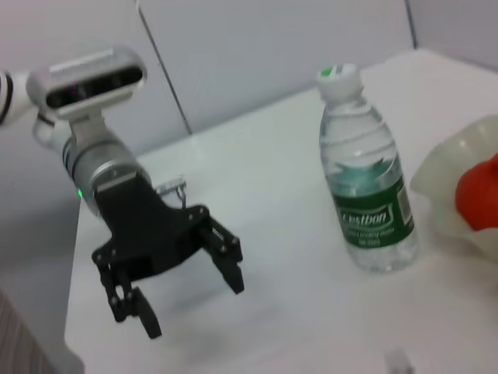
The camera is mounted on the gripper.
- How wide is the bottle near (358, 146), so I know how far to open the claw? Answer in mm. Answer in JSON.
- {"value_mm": 56}
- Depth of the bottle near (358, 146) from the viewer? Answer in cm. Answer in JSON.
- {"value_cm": 40.0}
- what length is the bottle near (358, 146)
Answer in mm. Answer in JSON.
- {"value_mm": 175}
